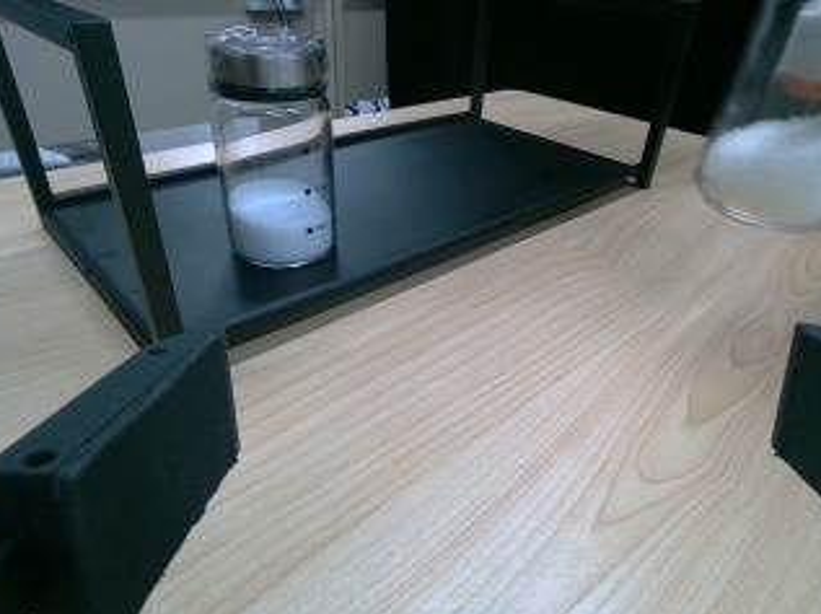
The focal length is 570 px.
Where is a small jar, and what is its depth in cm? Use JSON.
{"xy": [270, 115], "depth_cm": 27.8}
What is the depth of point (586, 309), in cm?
32.6
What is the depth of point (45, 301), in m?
0.300
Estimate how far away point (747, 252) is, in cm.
40.6
